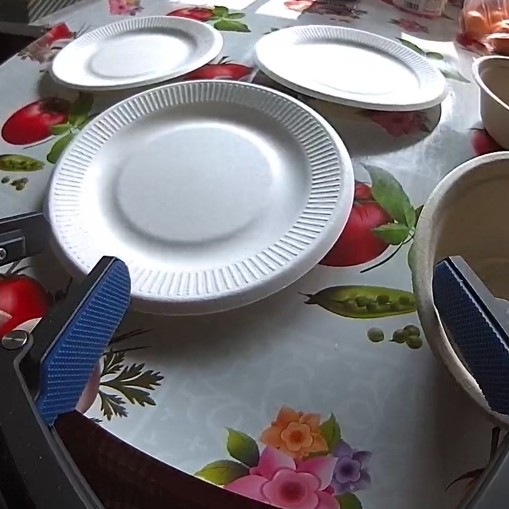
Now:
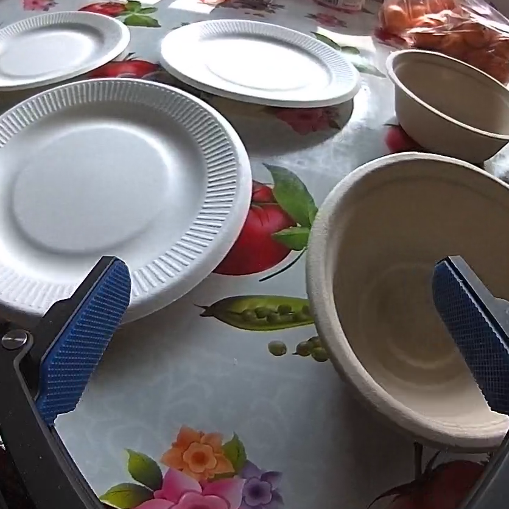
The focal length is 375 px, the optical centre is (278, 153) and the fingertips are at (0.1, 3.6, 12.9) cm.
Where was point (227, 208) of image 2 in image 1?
[332, 203]
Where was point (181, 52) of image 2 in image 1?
[276, 56]
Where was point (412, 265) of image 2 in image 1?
[500, 260]
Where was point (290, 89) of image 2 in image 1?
[382, 93]
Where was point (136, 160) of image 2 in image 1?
[242, 158]
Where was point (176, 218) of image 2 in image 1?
[283, 212]
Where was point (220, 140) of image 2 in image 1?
[322, 140]
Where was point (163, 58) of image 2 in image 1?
[259, 61]
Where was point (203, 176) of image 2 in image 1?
[307, 173]
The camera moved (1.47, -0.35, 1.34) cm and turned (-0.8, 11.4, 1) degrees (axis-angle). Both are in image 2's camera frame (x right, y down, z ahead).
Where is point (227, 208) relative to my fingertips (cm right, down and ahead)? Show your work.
Match in image 1: (332, 203)
Lens distortion: small
Corrected for the turn = (332, 203) rotated by (0.8, -11.4, -1) degrees = (258, 197)
Parallax in x = 258 - 227 = 31 px
Pixels from centre = 258 - 278 = -20 px
Depth = (focal length × move right - pixels from centre × move ahead) / parallax = (375 × 1.47 - (-20) × 1.34) / 31 = (551.25 - (-26.8)) / 31 = 578.05 / 31 = 18.6 cm
Right of the camera = (x - centre x) × depth / focal length = (227 - 278) × 18.6 / 375 = -2.5 cm
Down from the camera = (y - centre y) × depth / focal length = (208 - 153) × 18.6 / 375 = 2.7 cm
Offset = (right, down, depth) - fingertips = (-2.5, 2.7, 18.6) - (0.1, 3.6, 12.9) = (-2.6, -0.9, 5.7) cm
Between the fingers? no
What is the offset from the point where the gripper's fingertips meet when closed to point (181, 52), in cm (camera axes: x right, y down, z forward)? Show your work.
Match in image 1: (276, 56)
Lens distortion: too large to triangulate
Depth by eye ≈ 30.5 cm
Right of the camera ≈ -8.3 cm
Down from the camera ≈ -8.6 cm
Offset = (right, down, depth) - fingertips = (-8.3, -8.6, 30.5) - (0.1, 3.6, 12.9) = (-8.4, -12.2, 17.6) cm
Between the fingers? no
